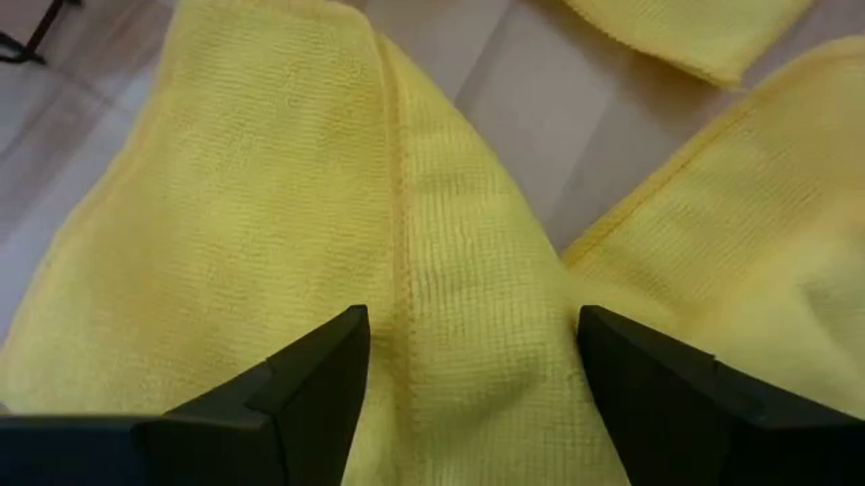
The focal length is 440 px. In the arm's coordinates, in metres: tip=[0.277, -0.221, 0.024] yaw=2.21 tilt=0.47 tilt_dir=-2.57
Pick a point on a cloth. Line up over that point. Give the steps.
Cloth: pixel (304, 195)
Spot straight below the gripper: (476, 323)
Gap right in the picture ~ -0.049 m
Gap up in the picture ~ 0.038 m
Picture right, in the arm's axes = (cos(yaw), sin(yaw)) = (cos(2.21), sin(2.21)) = (-0.597, 0.803)
Picture up, in the arm's axes = (-sin(yaw), cos(yaw)) = (-0.803, -0.597)
Move = gap right * picture right + gap up * picture up = -0.049 * (-0.597, 0.803) + 0.038 * (-0.803, -0.597) = (-0.001, -0.062) m
Goal = tip + move = (0.277, -0.221) + (-0.001, -0.062) = (0.276, -0.283) m
Distance to move = sqrt((-0.001)**2 + (-0.062)**2) = 0.062 m
Lined up to begin with (within 0.02 m)? 0.062 >= 0.02, so no
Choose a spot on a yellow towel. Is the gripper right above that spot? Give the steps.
Yellow towel: pixel (710, 35)
Spot straight below the gripper: (476, 323)
Gap right in the picture ~ 0.080 m
Gap up in the picture ~ 0.090 m
Picture right, in the arm's axes = (cos(yaw), sin(yaw)) = (cos(2.21), sin(2.21)) = (-0.597, 0.803)
Picture up, in the arm's axes = (-sin(yaw), cos(yaw)) = (-0.803, -0.597)
Move = gap right * picture right + gap up * picture up = 0.080 * (-0.597, 0.803) + 0.090 * (-0.803, -0.597) = (-0.120, 0.011) m
Goal = tip + move = (0.277, -0.221) + (-0.120, 0.011) = (0.157, -0.210) m
Distance to move = sqrt((-0.120)**2 + 0.011**2) = 0.121 m
Lined up (within 0.02 m)? 0.121 >= 0.02, so no
